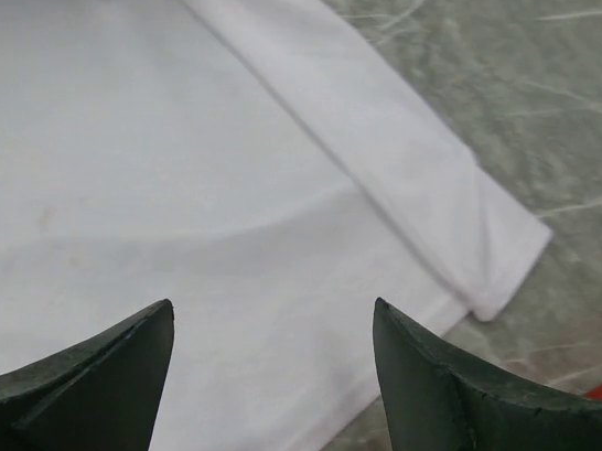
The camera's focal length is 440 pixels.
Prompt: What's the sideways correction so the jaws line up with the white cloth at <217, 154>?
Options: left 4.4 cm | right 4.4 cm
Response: left 4.4 cm

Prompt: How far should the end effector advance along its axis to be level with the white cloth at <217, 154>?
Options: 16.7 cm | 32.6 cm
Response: 16.7 cm

